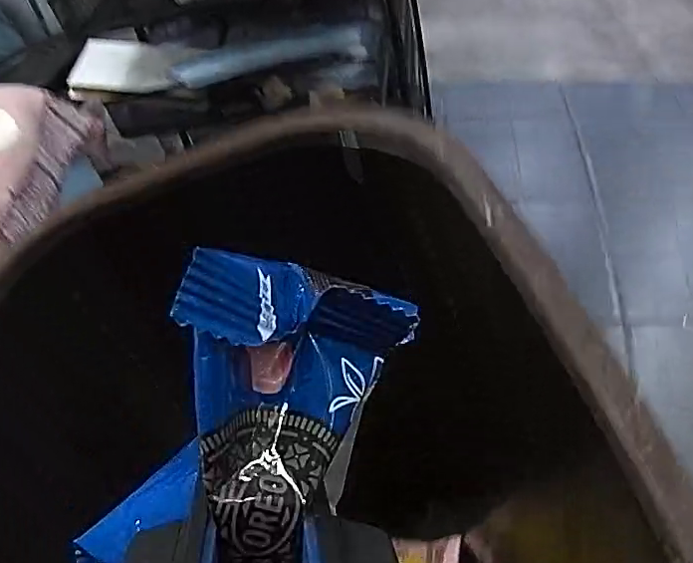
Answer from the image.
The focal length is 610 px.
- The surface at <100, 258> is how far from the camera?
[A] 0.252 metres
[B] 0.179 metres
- A
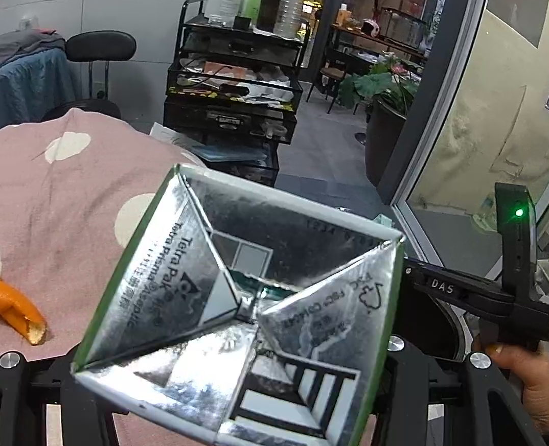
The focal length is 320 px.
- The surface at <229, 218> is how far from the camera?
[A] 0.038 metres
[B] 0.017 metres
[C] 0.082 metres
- C
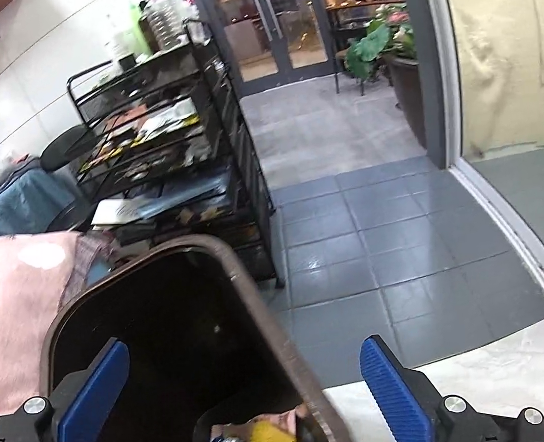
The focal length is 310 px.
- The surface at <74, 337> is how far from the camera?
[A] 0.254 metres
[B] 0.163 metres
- A
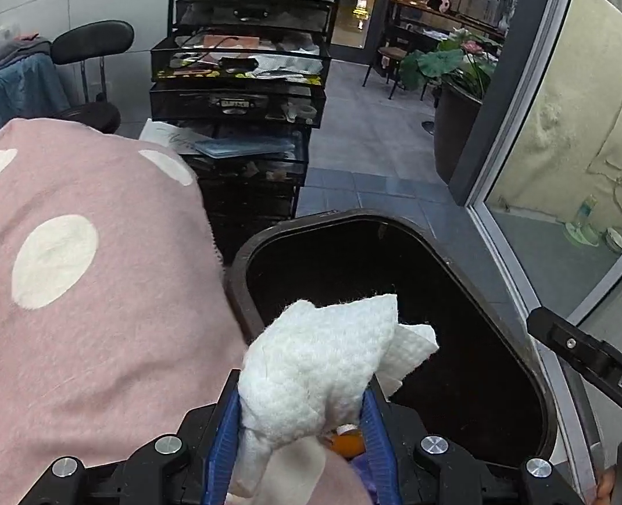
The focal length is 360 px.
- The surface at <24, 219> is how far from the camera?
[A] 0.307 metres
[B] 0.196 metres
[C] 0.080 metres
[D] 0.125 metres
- B
